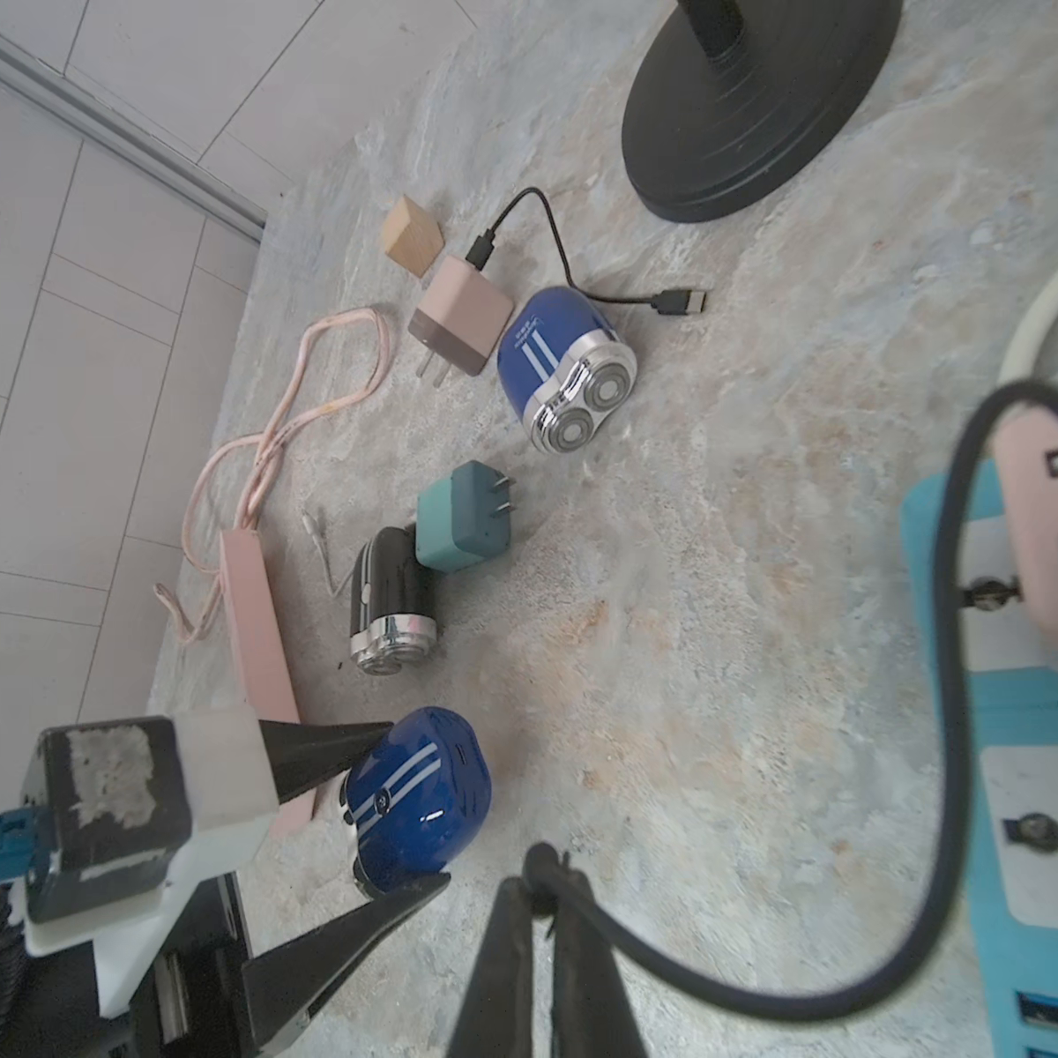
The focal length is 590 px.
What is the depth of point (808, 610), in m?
0.20
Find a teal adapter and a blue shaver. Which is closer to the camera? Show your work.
Teal adapter: at (468, 501), depth ≈ 29.0 cm
Blue shaver: at (568, 361), depth ≈ 25.0 cm
Depths: 25.0 < 29.0
Closer: blue shaver
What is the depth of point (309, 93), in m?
0.53
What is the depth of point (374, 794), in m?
0.25
